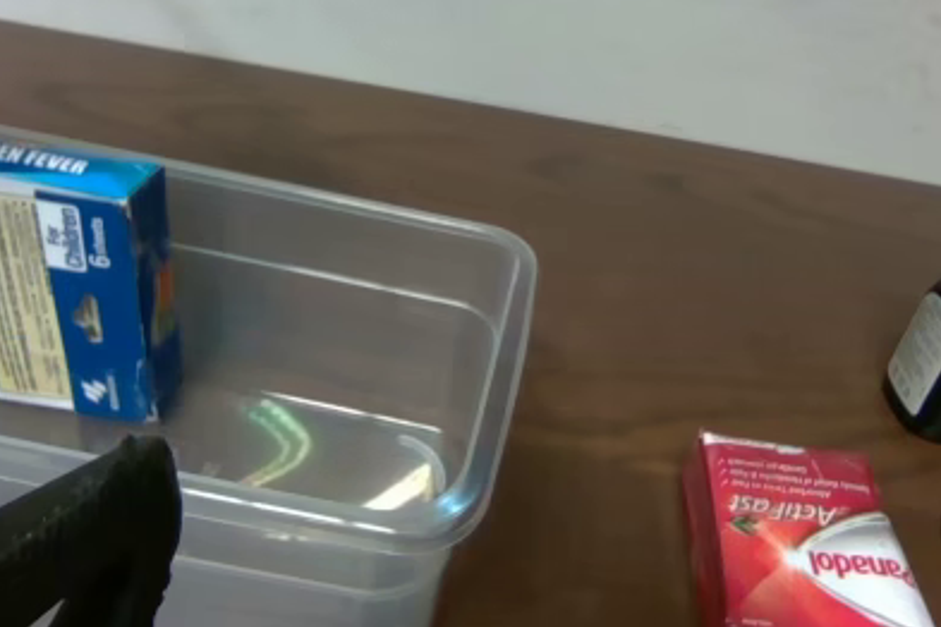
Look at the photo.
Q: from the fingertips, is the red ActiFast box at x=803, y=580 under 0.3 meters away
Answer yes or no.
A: Yes
